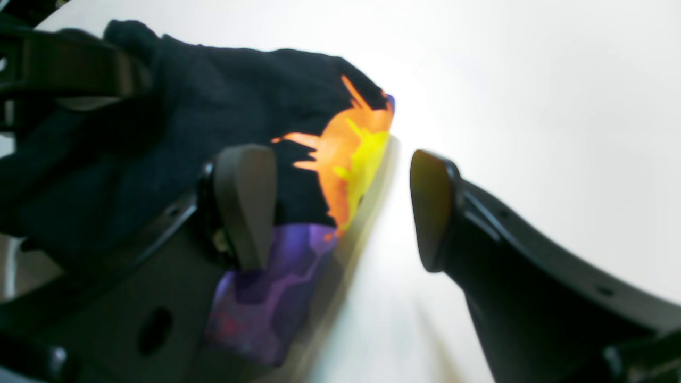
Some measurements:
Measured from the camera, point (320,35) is 27 cm away.
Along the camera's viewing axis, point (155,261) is 6 cm out.
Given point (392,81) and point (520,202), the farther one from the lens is point (392,81).
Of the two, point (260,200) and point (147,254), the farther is point (260,200).
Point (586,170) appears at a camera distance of 17 cm.
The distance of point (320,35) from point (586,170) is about 24 cm.
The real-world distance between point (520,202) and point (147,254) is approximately 17 cm.
